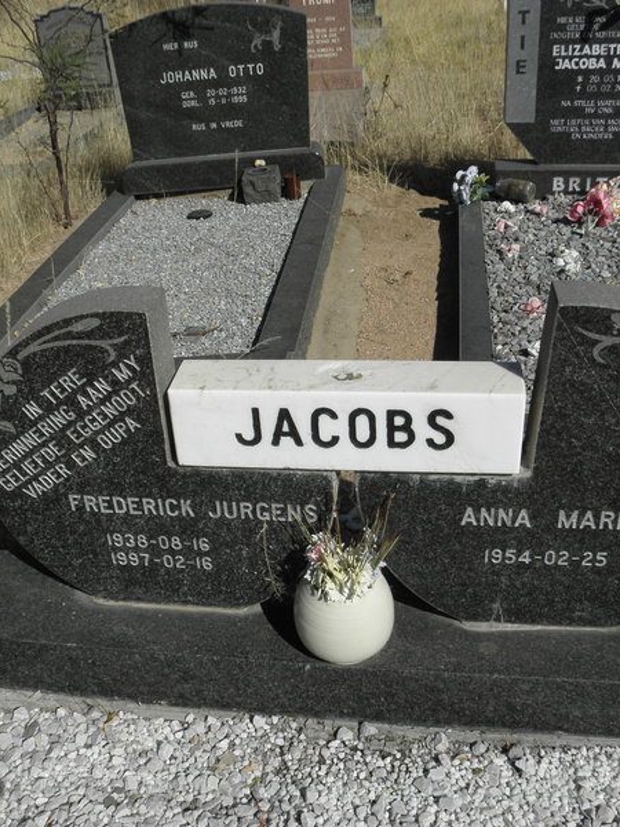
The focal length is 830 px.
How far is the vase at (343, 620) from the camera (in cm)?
132.9
